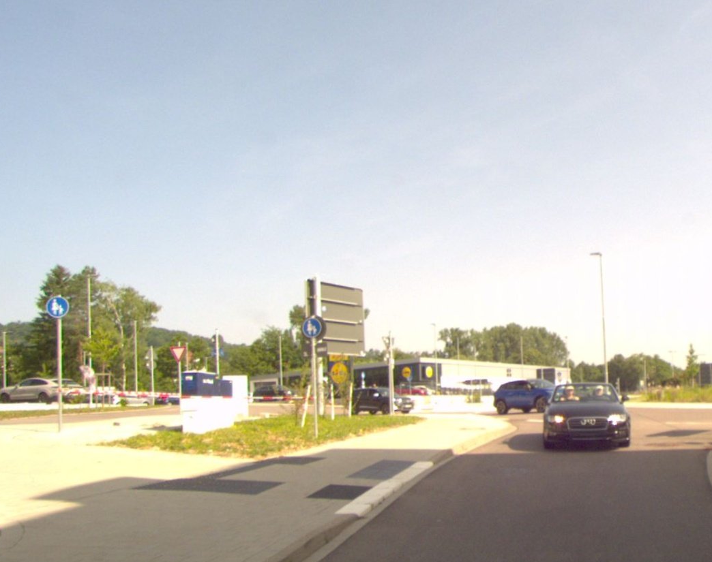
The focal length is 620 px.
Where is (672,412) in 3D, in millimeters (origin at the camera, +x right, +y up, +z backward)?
(11937, -4829, -21148)

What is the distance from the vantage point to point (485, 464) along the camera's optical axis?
434 inches

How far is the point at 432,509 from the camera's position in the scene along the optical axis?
25.0ft

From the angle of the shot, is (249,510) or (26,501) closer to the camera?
(249,510)

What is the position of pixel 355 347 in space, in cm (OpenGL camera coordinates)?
(25, -285, -2770)

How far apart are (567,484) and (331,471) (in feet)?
13.1

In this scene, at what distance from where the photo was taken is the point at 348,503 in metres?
8.20

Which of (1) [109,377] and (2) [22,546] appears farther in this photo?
(1) [109,377]

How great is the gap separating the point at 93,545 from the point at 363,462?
536 cm

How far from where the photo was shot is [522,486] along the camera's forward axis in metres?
8.59

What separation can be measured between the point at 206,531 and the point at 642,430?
13006 mm

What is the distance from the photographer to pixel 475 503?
7.80 meters

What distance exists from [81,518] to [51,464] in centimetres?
363

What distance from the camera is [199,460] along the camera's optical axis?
1169 cm

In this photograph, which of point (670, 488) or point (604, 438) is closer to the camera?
point (670, 488)

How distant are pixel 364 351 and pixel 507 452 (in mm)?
15598

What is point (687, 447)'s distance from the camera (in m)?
11.5

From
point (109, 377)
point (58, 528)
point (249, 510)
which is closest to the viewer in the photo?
point (58, 528)

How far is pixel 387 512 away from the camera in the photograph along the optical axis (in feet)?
25.4

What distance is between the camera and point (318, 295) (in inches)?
1033

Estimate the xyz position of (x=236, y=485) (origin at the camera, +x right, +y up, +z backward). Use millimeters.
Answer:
(-1569, -2944, -9591)

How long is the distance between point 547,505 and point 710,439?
25.6 feet

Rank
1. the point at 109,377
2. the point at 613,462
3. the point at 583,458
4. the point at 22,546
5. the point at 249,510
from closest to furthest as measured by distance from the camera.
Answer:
1. the point at 22,546
2. the point at 249,510
3. the point at 613,462
4. the point at 583,458
5. the point at 109,377
